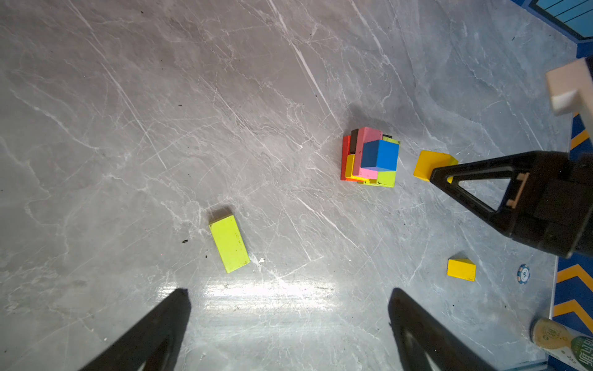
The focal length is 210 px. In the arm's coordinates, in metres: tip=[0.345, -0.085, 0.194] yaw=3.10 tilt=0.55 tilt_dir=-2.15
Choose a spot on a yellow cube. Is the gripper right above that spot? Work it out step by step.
Yellow cube: pixel (428, 164)
Where the gripper would land: (243, 225)
Offset right in the picture ≈ 0.194 m
Offset up in the picture ≈ 0.068 m
Picture right, in the arm's axes = (cos(yaw), sin(yaw)) = (cos(3.10), sin(3.10)) = (-0.999, 0.042)
Picture up, in the arm's axes = (-sin(yaw), cos(yaw)) = (-0.042, -0.999)
Move = offset right × picture right + offset up × picture up = 0.194 × (-0.999, 0.042) + 0.068 × (-0.042, -0.999) = (-0.197, -0.060) m
New position = tip + move = (0.345, -0.085) + (-0.197, -0.060) = (0.148, -0.145) m
Distance to move = √((-0.197)² + (-0.060)²) = 0.206 m
Lined up (within 0.02 m)? 0.206 ≥ 0.02, so no
